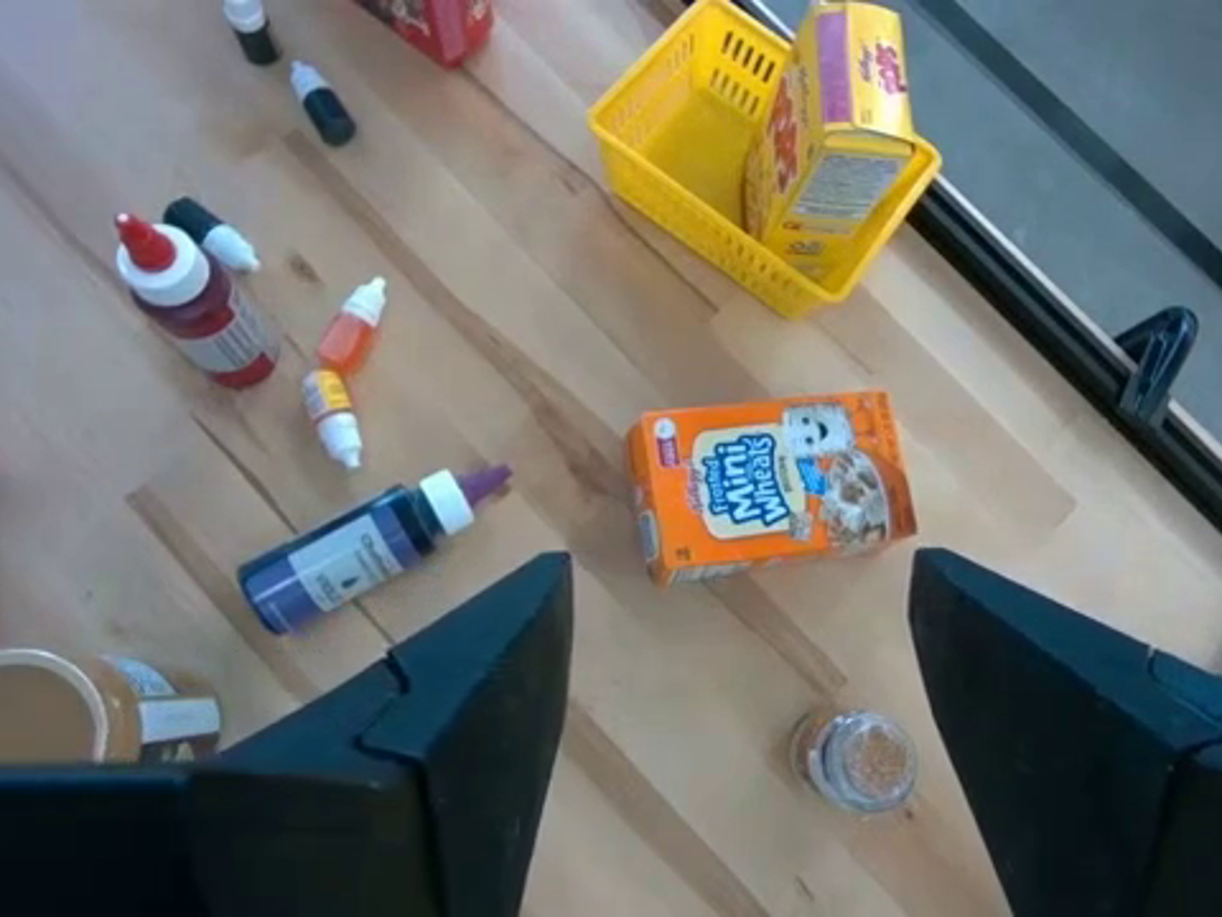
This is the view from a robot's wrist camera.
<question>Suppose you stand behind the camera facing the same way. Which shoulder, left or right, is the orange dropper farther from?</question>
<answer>right</answer>
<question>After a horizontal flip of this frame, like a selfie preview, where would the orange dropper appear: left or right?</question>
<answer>right</answer>
